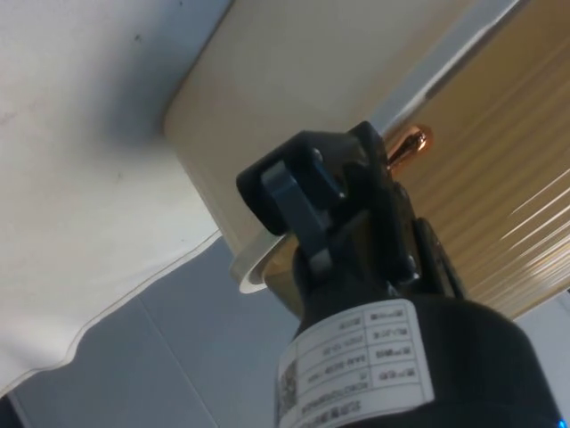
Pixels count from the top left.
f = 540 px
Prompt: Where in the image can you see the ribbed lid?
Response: (508, 178)

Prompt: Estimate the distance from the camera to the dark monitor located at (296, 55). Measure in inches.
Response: This image doesn't seem to have a dark monitor in it.

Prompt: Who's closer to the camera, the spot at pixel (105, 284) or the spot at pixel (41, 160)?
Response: The spot at pixel (41, 160)

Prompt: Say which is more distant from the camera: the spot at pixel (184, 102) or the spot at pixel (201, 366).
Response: The spot at pixel (201, 366)

